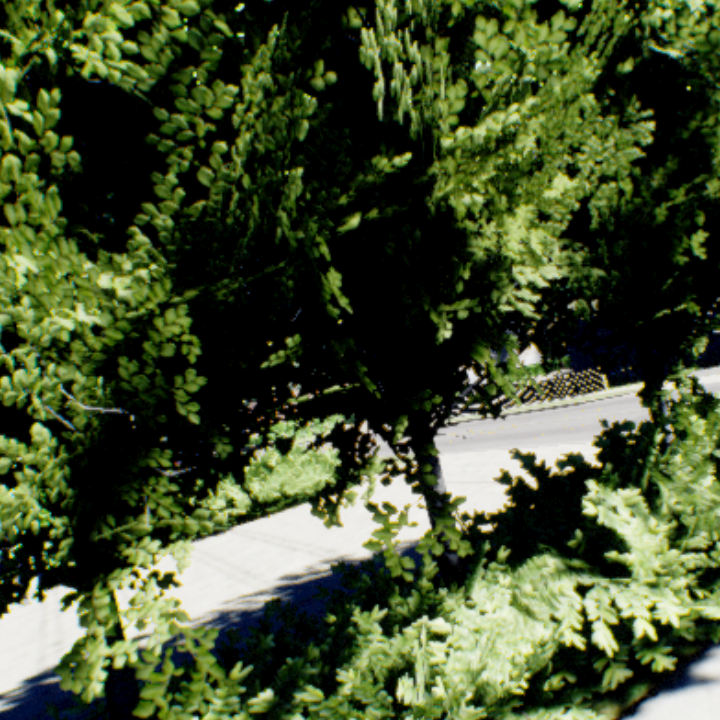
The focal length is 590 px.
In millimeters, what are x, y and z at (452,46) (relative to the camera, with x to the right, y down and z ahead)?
(607, -1957, 3769)

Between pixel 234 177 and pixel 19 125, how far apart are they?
0.93 metres

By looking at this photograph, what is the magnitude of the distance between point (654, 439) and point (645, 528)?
29.0 inches

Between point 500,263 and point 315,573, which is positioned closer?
point 500,263

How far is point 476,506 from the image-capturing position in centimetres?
1022

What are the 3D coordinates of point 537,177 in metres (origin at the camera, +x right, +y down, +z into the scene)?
(0.97, -0.98, 3.15)

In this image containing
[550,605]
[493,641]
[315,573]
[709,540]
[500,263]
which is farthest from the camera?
[315,573]

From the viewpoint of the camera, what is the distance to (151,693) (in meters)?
2.07

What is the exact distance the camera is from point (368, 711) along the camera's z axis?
2728 mm

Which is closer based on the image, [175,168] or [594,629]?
[175,168]

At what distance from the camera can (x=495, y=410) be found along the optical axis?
406 cm

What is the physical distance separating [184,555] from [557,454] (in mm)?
12037

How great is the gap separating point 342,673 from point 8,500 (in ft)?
5.62

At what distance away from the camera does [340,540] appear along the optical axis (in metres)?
10.4

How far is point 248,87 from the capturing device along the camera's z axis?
2449 mm

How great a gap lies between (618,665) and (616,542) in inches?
35.9

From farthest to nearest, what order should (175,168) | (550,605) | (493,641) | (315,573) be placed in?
1. (315,573)
2. (550,605)
3. (493,641)
4. (175,168)

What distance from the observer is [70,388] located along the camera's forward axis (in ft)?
8.54

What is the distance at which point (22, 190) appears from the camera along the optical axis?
2359mm

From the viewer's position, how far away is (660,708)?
3113 mm

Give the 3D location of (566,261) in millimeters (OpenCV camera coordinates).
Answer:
(1253, -583, 3440)

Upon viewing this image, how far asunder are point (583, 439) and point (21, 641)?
12250 mm

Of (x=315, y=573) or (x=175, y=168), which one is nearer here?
(x=175, y=168)
